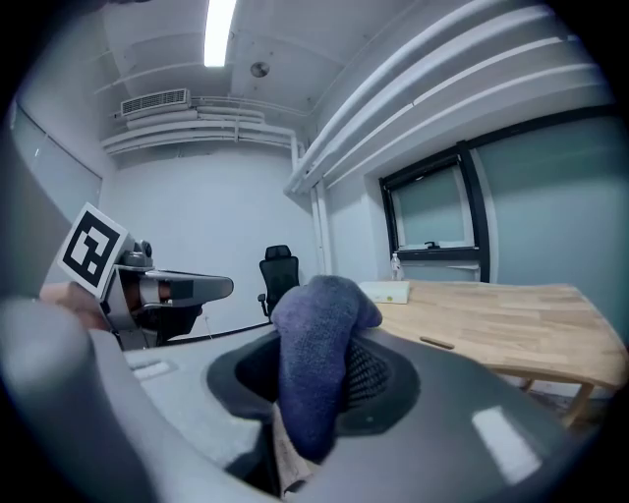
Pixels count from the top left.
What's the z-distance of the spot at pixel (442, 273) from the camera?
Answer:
Roughly 113 cm.
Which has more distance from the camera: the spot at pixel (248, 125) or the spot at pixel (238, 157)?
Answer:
The spot at pixel (238, 157).
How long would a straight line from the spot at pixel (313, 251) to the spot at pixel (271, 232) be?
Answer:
Roughly 72 cm.
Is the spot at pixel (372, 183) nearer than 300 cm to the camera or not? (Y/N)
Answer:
Y.
